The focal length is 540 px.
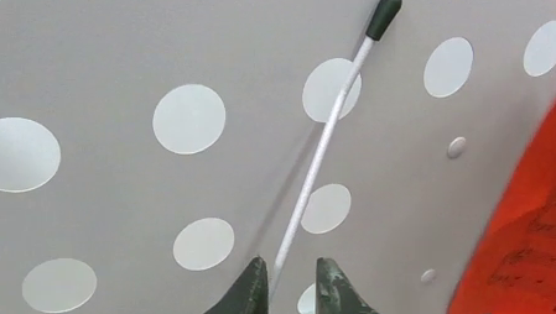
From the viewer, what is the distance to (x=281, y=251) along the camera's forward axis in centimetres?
16.4

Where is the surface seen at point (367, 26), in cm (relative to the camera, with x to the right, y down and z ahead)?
(2.5, -3.6, 15.1)

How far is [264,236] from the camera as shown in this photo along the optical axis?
17.3cm

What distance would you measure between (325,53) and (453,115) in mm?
60

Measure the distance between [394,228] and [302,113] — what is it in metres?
0.07

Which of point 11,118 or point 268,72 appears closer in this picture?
point 11,118

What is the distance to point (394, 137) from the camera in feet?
0.58

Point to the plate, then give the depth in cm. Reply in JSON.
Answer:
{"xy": [130, 53], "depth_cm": 12.7}

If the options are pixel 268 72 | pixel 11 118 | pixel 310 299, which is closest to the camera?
pixel 11 118

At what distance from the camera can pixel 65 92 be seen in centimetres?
12.5

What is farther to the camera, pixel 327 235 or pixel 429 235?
pixel 429 235

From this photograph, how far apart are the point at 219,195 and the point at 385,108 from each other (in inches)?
2.30

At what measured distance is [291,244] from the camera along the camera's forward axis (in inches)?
7.10

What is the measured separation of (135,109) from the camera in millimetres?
134

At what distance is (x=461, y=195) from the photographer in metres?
0.21

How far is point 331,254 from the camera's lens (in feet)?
0.63

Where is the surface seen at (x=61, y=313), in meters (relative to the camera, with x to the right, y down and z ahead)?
(-0.063, 0.046, 0.153)

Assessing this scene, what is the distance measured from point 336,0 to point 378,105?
38 millimetres
